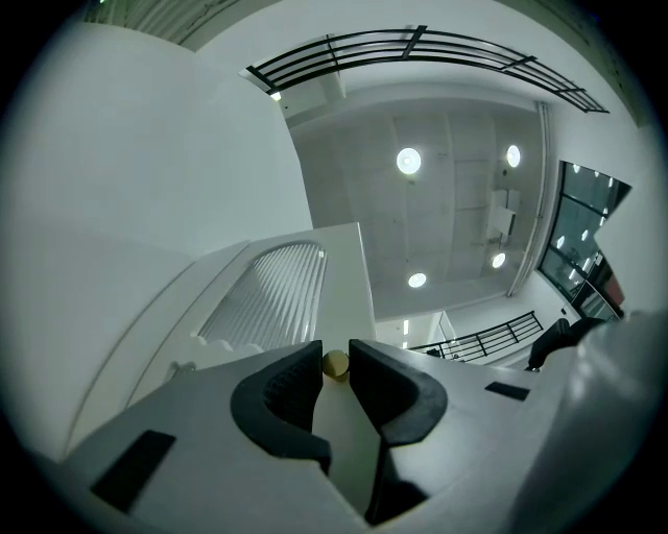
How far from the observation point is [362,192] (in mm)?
3909

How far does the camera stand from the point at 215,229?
54.1cm

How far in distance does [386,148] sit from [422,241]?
2.82 m

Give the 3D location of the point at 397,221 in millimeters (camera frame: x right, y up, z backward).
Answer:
(1802, 1256, -4221)

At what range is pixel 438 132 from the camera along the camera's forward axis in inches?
109.41

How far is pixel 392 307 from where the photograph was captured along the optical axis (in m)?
5.46

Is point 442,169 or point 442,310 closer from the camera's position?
point 442,169

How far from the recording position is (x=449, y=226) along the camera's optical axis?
13.386ft

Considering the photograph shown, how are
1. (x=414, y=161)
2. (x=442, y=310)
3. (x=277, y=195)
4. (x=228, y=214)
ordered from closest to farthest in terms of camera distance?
(x=228, y=214) → (x=277, y=195) → (x=414, y=161) → (x=442, y=310)

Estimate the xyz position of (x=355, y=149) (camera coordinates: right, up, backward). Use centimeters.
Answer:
(52.6, 283.1, -331.4)

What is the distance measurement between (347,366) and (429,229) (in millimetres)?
5131

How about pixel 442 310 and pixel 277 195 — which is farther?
pixel 442 310

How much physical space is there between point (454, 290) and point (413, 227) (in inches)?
120.70

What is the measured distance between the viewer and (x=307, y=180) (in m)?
3.85

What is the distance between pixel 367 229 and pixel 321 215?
1.39m

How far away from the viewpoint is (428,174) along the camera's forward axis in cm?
342.9

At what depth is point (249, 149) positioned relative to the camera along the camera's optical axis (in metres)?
0.86
